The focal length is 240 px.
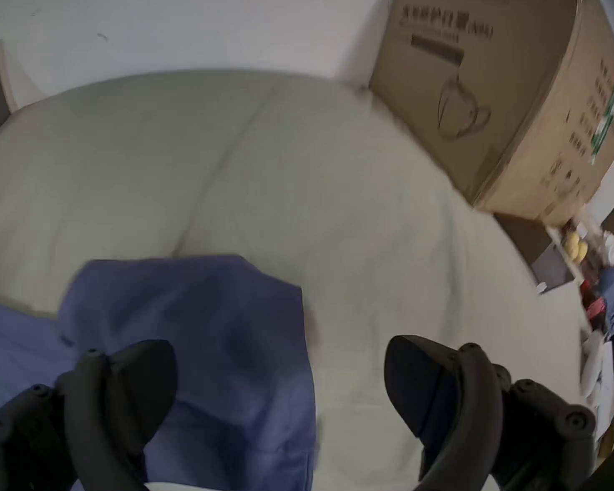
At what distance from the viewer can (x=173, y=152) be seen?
23.2 cm

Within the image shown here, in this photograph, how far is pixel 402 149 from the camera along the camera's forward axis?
361 millimetres

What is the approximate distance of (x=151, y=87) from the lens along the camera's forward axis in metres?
0.35

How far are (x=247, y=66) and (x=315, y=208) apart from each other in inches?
22.29

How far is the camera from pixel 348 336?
6.24 inches

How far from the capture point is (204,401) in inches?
4.13

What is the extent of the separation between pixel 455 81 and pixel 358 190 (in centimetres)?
32.1

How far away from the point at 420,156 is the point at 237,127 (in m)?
0.30

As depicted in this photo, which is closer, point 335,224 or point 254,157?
point 335,224

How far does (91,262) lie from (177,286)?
0.09m

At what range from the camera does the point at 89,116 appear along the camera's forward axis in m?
0.26

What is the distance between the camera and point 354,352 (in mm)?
152

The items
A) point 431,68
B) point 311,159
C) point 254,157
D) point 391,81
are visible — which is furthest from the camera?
point 391,81

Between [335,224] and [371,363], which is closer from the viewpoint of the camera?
[371,363]

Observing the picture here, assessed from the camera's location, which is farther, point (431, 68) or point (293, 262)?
point (431, 68)

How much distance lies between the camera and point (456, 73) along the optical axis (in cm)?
30.2

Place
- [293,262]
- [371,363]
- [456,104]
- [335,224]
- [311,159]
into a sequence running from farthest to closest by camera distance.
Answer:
[456,104] → [311,159] → [335,224] → [293,262] → [371,363]

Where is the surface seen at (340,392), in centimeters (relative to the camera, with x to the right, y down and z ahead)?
(2.3, 9.5, 13.4)

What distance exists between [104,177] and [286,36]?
2.168 ft

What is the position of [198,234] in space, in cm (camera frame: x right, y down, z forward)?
(-8.8, -0.8, 17.9)

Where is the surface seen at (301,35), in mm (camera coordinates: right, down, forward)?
(1, -622, 522)

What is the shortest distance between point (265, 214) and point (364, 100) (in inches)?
17.97

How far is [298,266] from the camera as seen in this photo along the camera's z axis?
0.602ft
